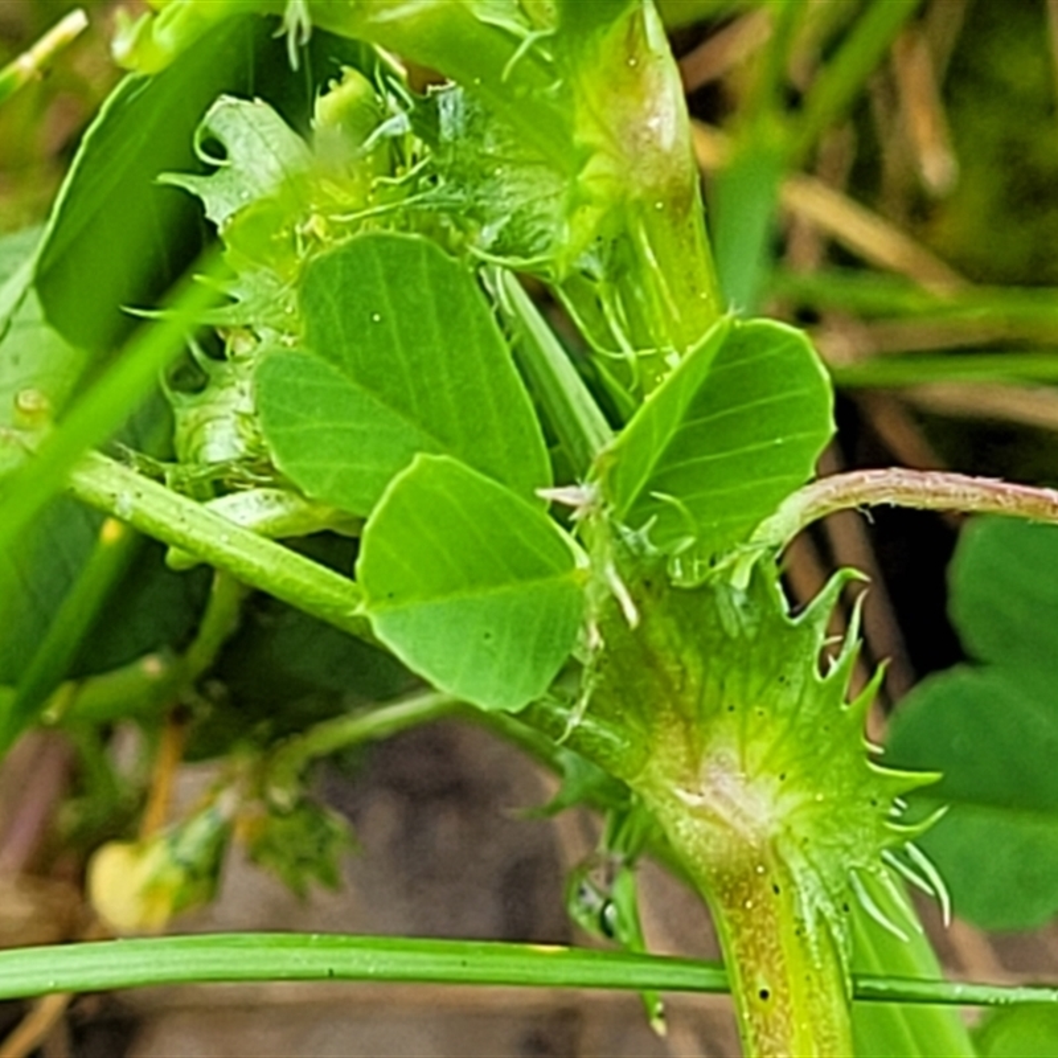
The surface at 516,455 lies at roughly 0.076 m from the camera.
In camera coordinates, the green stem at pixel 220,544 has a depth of 0.077 m.
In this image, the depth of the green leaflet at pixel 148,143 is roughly 0.087 m.
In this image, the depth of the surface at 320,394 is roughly 0.074 m.
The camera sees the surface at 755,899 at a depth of 0.078 m.
